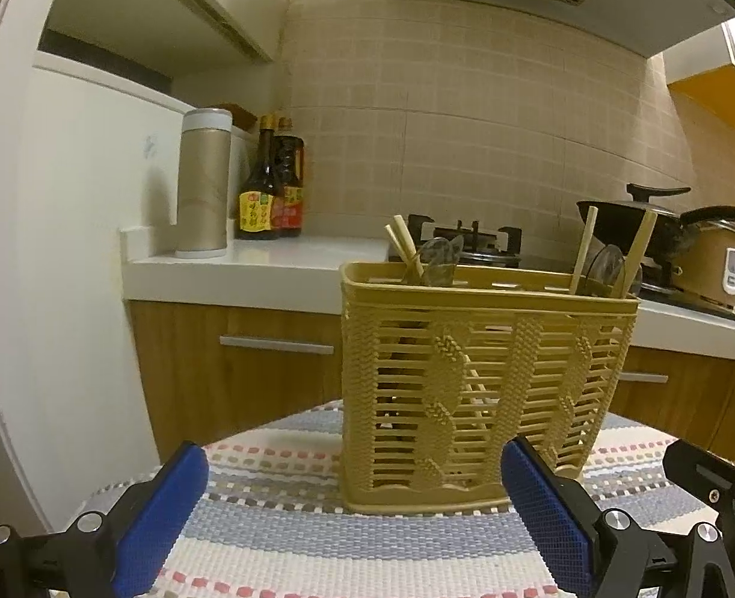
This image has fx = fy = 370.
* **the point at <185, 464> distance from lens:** 8.6 cm.
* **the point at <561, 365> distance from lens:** 18.5 cm.
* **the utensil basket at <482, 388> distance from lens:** 18.4 cm.
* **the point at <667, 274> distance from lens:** 58.0 cm.
